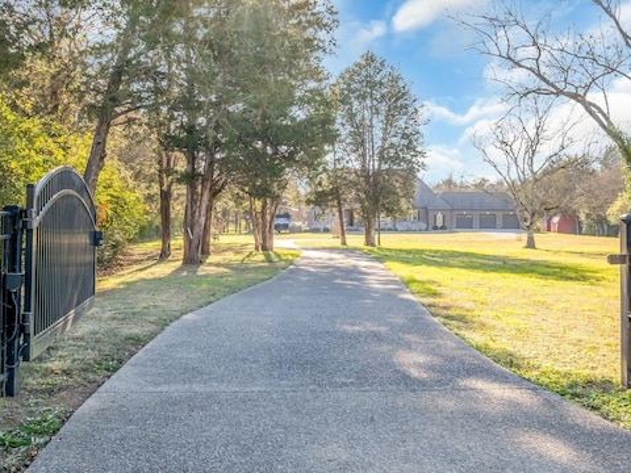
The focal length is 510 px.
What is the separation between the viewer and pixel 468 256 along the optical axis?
72.6ft

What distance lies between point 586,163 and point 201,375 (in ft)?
104

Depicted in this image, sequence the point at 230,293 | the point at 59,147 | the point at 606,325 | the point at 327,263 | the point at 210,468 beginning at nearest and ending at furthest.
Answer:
the point at 210,468
the point at 606,325
the point at 230,293
the point at 59,147
the point at 327,263

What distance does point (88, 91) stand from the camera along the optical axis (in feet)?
42.7

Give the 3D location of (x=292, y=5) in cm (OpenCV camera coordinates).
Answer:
(-77, -782, 1734)

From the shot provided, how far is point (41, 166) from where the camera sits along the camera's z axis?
10.7 meters

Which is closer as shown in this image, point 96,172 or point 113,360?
point 113,360

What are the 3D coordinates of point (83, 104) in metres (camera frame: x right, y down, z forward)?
(-6.02, -3.43, 13.41)

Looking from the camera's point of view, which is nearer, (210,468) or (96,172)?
(210,468)

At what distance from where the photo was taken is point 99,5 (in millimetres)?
12596

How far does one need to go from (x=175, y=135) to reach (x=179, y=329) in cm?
1061

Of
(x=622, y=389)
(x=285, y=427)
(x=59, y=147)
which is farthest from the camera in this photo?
(x=59, y=147)

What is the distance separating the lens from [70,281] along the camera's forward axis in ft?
18.5

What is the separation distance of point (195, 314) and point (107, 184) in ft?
34.1

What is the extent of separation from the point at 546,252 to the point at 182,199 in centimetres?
2112

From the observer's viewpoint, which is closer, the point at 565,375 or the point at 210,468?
the point at 210,468

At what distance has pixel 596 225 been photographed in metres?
51.1

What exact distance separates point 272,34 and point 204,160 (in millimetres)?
6074

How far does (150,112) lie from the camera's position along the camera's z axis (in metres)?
14.3

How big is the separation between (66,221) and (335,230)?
141ft

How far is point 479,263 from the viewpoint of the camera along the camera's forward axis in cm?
1863

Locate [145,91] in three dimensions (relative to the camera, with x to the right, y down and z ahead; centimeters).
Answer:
(-434, -371, 1314)

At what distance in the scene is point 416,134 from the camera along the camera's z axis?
1155 inches
